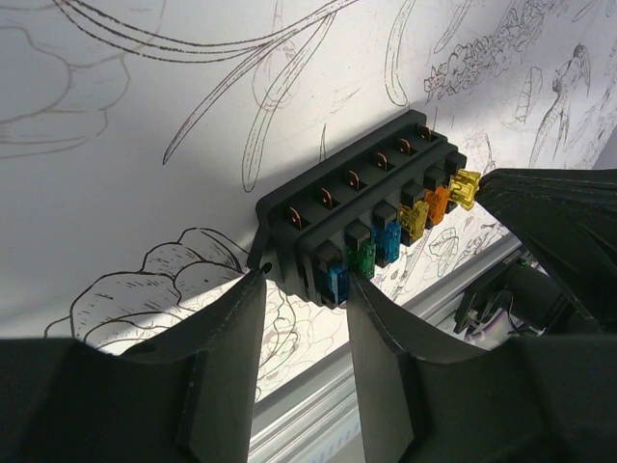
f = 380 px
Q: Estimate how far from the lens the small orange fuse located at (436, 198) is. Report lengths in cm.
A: 16.5 centimetres
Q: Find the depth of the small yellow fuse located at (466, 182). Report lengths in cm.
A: 16.8 centimetres
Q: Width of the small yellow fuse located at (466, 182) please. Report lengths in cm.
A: 1.1 centimetres
